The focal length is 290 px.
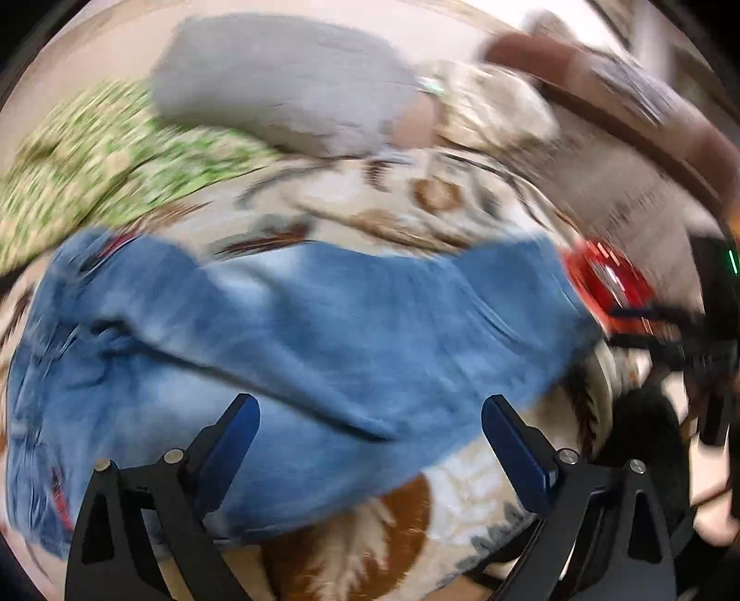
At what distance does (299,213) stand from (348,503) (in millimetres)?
345

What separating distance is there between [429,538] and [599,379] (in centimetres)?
25.3

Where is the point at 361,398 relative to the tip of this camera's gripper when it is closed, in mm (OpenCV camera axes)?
(-4, 19, 55)

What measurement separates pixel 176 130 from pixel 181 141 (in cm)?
3.9

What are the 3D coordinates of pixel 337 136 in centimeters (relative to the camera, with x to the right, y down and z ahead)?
(-5.5, -32.1, 42.7)

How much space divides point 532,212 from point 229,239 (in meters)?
0.554

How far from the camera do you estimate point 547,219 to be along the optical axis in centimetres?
48.2

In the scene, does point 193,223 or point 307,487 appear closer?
point 307,487

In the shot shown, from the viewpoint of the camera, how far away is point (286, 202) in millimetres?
379

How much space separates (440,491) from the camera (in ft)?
0.570

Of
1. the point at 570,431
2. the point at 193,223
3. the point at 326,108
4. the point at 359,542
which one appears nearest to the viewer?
the point at 359,542

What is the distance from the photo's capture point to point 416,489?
0.173 meters

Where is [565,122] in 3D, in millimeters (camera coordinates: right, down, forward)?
(554, -551, 511)

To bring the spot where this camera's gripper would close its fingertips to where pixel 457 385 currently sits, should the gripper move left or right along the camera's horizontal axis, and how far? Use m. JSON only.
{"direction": "right", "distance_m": 0.067}

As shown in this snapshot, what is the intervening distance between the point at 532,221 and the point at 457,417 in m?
0.452

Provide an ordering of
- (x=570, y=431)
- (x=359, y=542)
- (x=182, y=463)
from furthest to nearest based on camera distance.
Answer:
(x=570, y=431), (x=359, y=542), (x=182, y=463)

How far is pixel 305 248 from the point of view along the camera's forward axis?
8.72 inches

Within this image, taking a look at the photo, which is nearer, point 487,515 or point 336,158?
point 487,515

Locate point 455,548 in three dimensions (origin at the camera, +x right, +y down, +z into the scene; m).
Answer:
(0.062, 0.165, 0.147)

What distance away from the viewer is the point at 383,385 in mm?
193

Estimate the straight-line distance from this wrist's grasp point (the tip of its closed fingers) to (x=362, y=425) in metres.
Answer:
0.054

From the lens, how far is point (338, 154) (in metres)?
0.451

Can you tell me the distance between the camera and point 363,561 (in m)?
0.138

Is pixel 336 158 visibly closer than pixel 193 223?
No

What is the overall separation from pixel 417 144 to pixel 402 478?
0.738m

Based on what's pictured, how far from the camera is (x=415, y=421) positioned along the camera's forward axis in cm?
18.6

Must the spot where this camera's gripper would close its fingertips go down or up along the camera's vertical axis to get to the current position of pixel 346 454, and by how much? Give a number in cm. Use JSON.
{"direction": "down", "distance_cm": 5.1}
